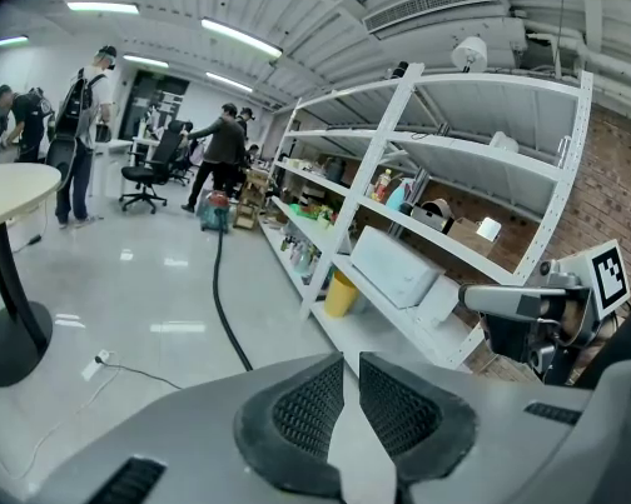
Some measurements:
Question: Q: distance between the surface at <282, 254> and the hose located at <217, 303>?
Options: 1687 millimetres | 892 millimetres | 3194 millimetres
Answer: 892 millimetres

Question: What is the true 3D distance from the surface at <421, 300> to the surface at <515, 259>?
Options: 737 millimetres | 1496 millimetres | 363 millimetres | 179 millimetres
Answer: 737 millimetres

Question: How far off is the hose located at <217, 303> from whoever took this picture?
Options: 731 millimetres | 2311 millimetres | 1300 millimetres
Answer: 1300 millimetres

Question: Can you tell how far the surface at <515, 259> is from the camera?
Options: 3433 millimetres | 395 millimetres | 1670 millimetres | 812 millimetres
Answer: 812 millimetres

Question: Nearer to camera: the surface at <282, 254>, or the surface at <369, 233>?
Options: the surface at <369, 233> | the surface at <282, 254>
Answer: the surface at <369, 233>

Question: Measure the straight-line distance from the surface at <369, 233> to the surface at <486, 108>.
Options: 1696 millimetres | 1101 millimetres | 2611 millimetres
Answer: 1101 millimetres

Question: Please compute the straight-line distance between the surface at <358, 292> and the surface at <321, 344>.
Options: 467 millimetres | 1658 millimetres | 880 millimetres
Answer: 467 millimetres

